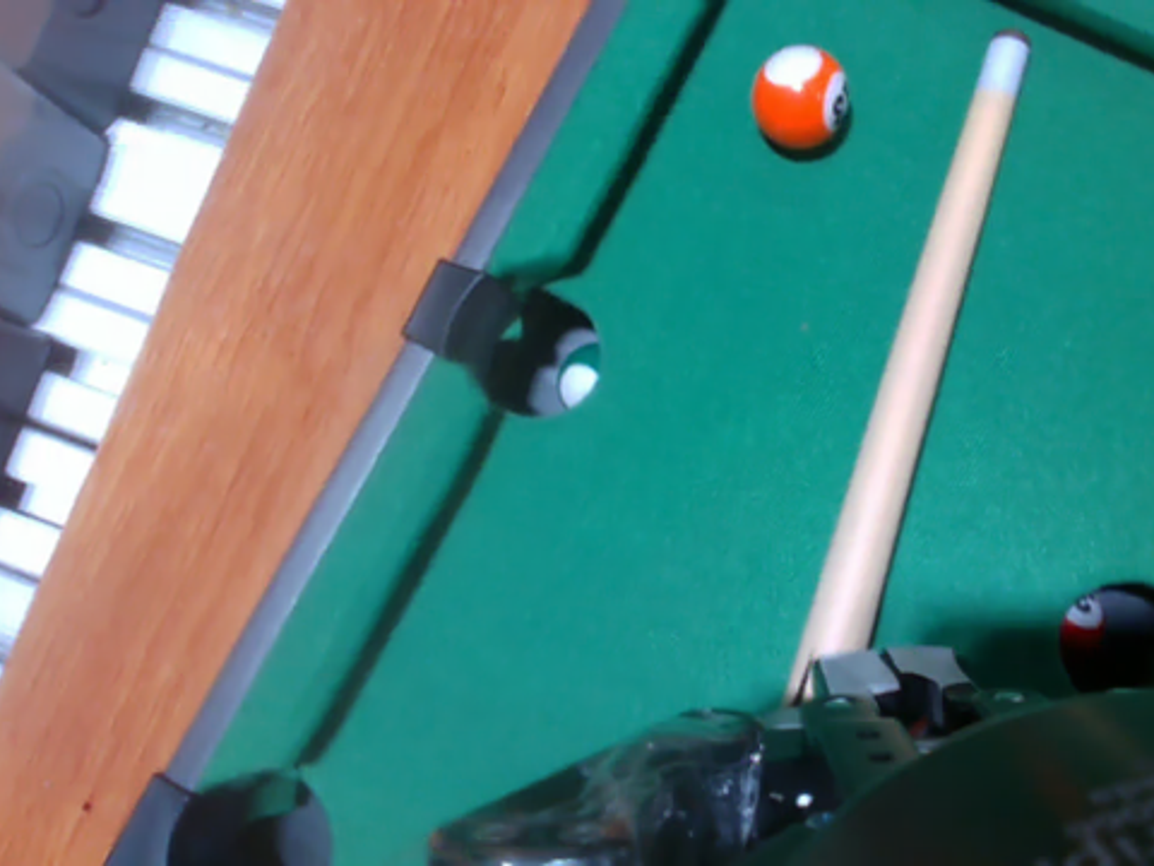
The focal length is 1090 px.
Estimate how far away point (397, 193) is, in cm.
36.5
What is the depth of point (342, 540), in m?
0.272
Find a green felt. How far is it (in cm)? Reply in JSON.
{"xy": [563, 585], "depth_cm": 28.7}
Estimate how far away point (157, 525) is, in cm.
35.1
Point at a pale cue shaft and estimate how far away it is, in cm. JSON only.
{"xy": [845, 609], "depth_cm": 26.1}
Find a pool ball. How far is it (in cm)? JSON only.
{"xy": [804, 82], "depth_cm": 28.0}
